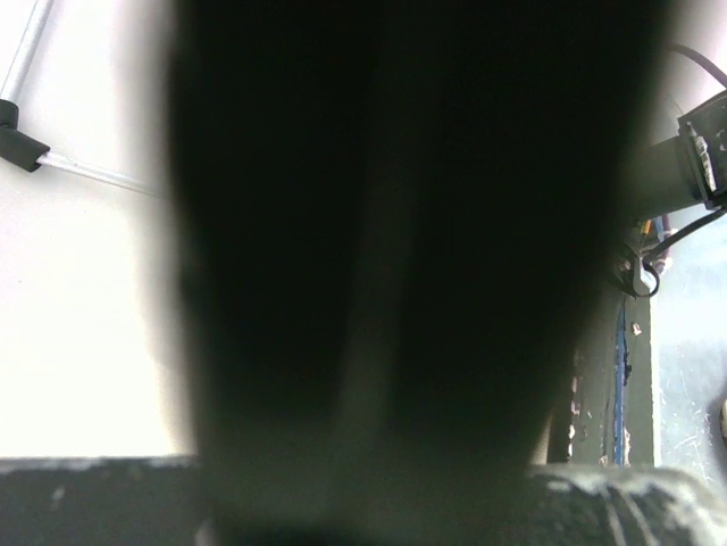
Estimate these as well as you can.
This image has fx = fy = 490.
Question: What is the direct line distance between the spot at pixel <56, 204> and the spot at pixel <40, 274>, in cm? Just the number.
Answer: 2.5

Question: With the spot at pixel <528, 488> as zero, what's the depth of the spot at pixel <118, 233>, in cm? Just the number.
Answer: 13.9

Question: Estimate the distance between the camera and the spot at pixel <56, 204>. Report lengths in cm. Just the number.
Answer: 16.0

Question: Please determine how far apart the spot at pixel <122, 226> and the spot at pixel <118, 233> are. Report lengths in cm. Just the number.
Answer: 0.3

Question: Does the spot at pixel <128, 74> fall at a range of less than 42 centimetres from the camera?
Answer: Yes

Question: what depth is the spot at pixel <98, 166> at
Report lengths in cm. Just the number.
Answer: 17.1

